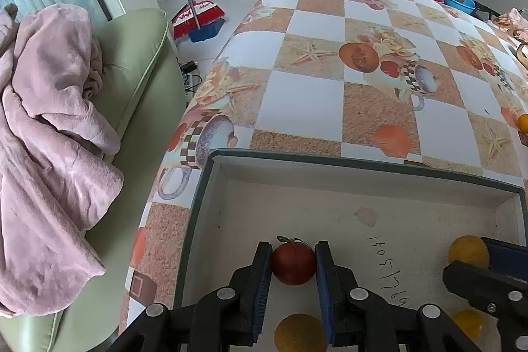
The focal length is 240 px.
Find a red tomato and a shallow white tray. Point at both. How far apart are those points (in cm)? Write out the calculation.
Red tomato: pixel (293, 263), depth ≈ 10.9 cm
Shallow white tray: pixel (369, 165), depth ≈ 11.6 cm
Difference in the image plane ≈ 6.1 cm
Depth difference = 11.6 - 10.9 = 0.7 cm
Straight-line distance = sqrt(difference in the image plane^2 + depth difference^2) = sqrt(6.1^2 + 0.7^2) = 6.1 cm
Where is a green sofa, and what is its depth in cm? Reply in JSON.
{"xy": [138, 52], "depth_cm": 40.4}
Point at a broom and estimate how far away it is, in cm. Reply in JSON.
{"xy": [196, 17], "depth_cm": 96.1}
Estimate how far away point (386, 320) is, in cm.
6.4
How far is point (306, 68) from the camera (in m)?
0.191
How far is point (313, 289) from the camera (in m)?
0.120
